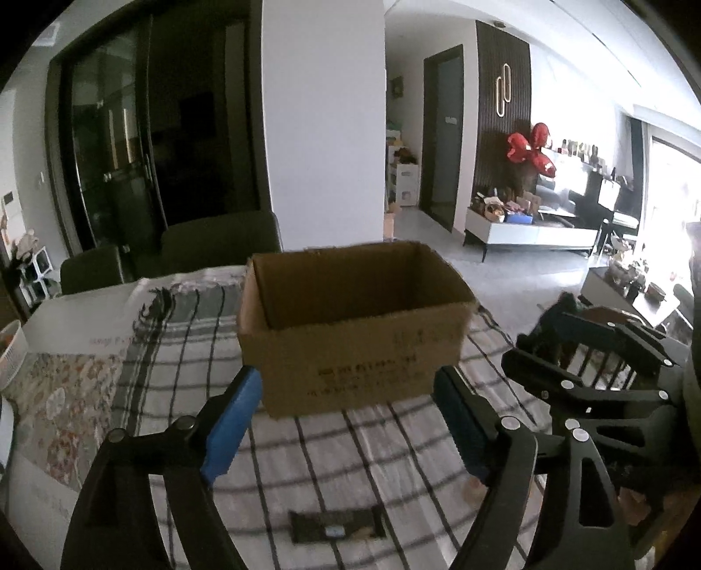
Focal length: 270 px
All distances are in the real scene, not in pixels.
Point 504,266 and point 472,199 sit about sixty-nine centimetres from each other.
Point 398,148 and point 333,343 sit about three hundred seventy-seven centimetres from each other.
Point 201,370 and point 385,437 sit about twenty-eight centimetres from each other.
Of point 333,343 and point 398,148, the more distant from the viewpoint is point 398,148.
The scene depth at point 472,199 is two hundred twenty centimetres.
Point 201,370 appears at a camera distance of thirty-six centimetres.
